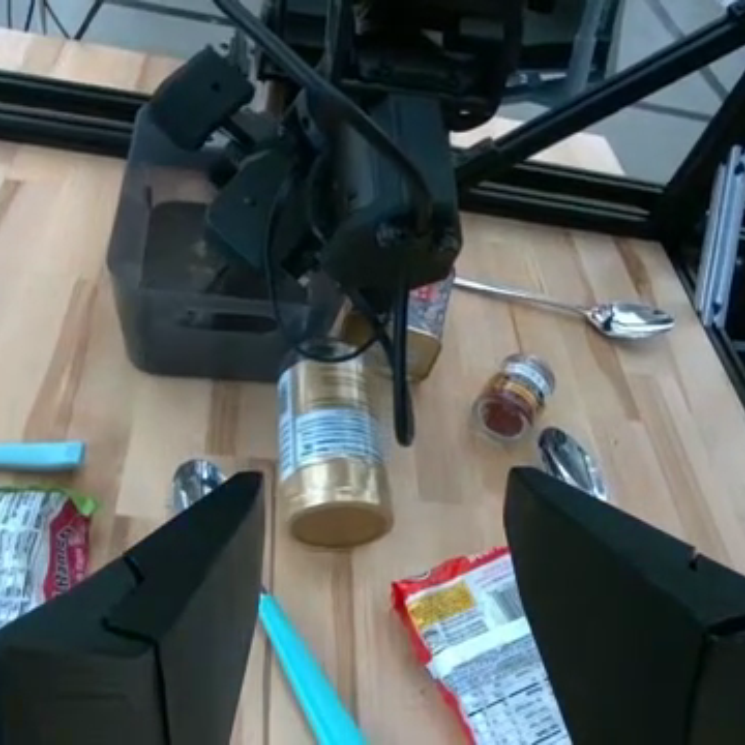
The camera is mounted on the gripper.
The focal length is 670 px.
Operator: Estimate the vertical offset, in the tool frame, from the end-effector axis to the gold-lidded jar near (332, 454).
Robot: 10.0 centimeters down
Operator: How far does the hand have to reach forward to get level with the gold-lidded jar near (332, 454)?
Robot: 21.7 centimeters
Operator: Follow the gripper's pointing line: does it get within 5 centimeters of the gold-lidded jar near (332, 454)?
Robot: no
